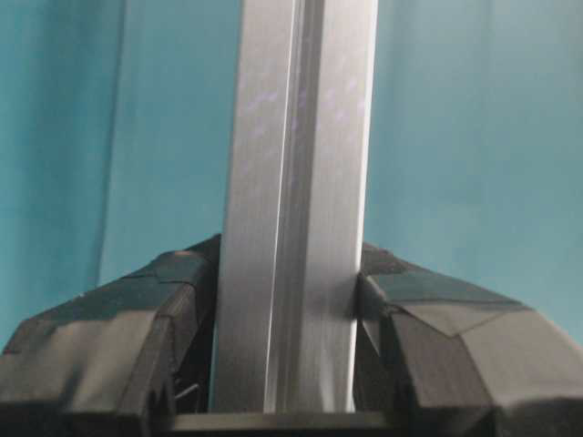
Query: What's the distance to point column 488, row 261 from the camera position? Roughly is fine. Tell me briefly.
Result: The z-distance from the camera to point column 488, row 261 is 50 cm.
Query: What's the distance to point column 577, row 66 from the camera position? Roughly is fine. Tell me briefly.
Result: The z-distance from the camera to point column 577, row 66 is 50 cm.
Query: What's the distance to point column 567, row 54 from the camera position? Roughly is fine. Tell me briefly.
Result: The z-distance from the camera to point column 567, row 54 is 50 cm.
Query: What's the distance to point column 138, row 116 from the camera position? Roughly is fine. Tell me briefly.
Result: The z-distance from the camera to point column 138, row 116 is 50 cm.
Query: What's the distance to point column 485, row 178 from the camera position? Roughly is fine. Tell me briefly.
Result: The z-distance from the camera to point column 485, row 178 is 51 cm.
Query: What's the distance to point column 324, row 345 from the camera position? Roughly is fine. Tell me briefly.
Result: The z-distance from the camera to point column 324, row 345 is 12 cm.
